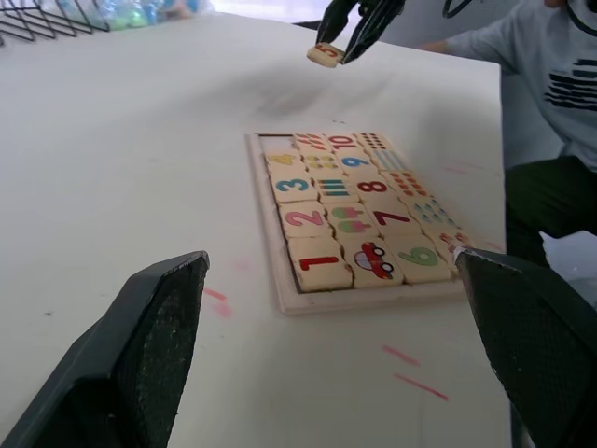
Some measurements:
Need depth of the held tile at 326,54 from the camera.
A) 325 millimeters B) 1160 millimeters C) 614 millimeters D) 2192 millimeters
A) 325 millimeters
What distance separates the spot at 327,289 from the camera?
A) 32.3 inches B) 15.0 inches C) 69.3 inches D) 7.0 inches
D) 7.0 inches
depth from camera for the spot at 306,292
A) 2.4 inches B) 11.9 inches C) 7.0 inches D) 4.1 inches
C) 7.0 inches
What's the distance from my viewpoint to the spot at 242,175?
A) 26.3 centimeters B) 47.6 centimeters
A) 26.3 centimeters
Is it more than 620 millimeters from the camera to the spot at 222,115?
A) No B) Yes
A) No
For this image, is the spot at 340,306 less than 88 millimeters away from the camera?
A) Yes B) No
B) No
